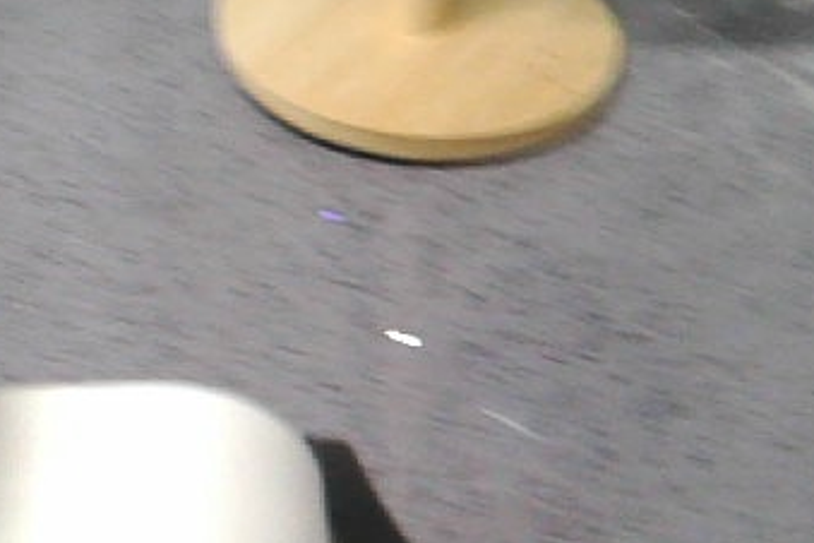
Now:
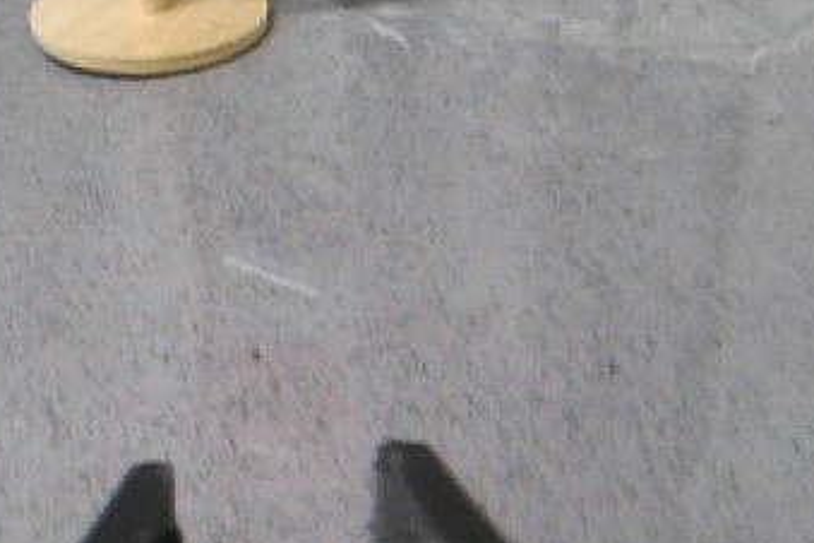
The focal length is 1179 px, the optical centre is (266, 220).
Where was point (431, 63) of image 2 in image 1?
out of view
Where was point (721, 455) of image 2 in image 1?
out of view
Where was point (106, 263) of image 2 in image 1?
out of view
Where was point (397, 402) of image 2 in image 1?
out of view
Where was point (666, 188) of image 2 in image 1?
out of view
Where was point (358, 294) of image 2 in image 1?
out of view
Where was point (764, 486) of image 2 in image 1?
out of view
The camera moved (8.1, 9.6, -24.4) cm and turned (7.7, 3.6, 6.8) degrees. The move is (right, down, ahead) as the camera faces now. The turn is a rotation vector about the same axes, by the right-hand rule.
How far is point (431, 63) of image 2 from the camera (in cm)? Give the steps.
In image 1: out of view, so can't triangulate
Depth by eye ≈ 57.7 cm
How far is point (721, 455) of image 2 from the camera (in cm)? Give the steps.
In image 1: out of view, so can't triangulate
Depth by eye ≈ 33.8 cm
